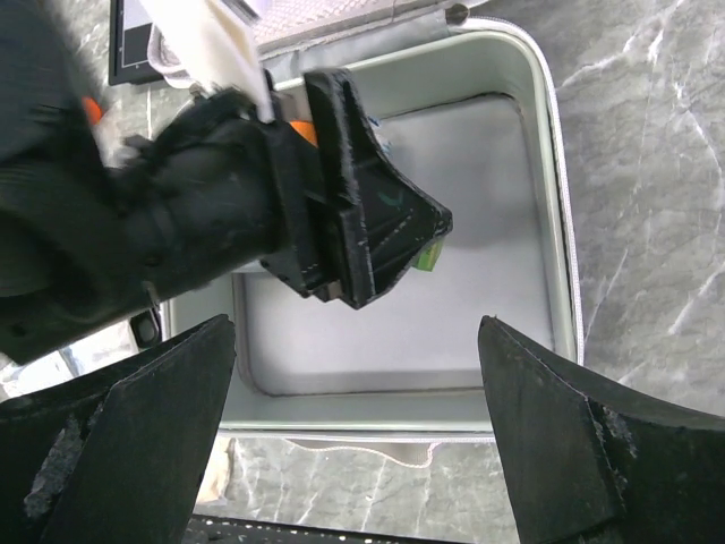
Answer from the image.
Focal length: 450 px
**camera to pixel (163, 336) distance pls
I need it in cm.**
roughly 29.8 centimeters

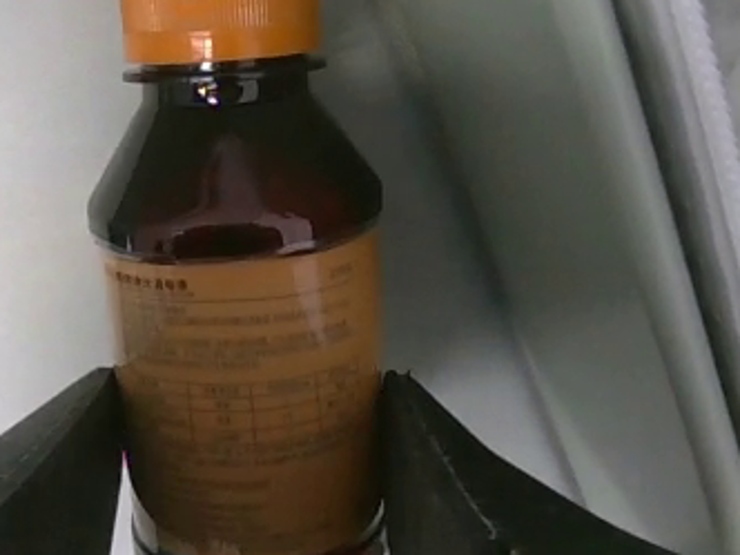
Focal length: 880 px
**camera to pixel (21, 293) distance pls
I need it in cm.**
roughly 15.7 centimeters

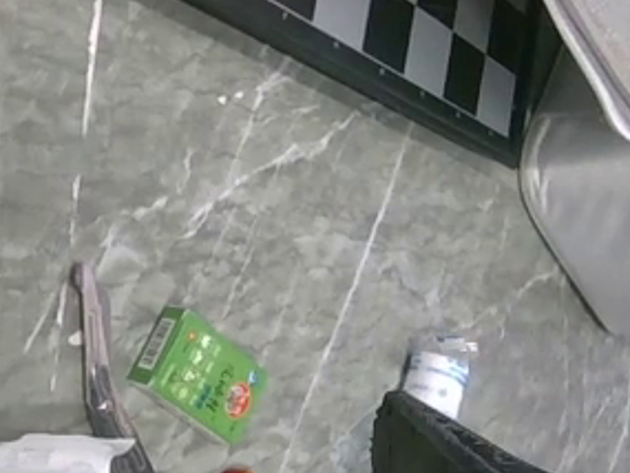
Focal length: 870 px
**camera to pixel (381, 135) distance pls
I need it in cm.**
roughly 46.2 centimeters

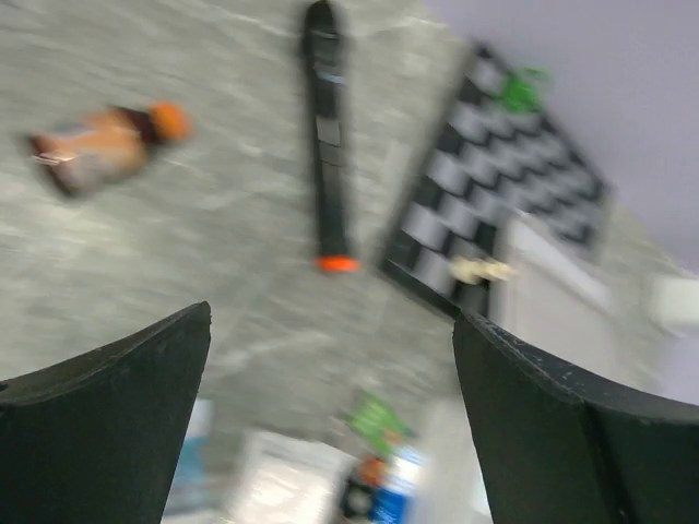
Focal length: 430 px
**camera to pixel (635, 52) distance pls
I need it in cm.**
roughly 45.0 centimeters

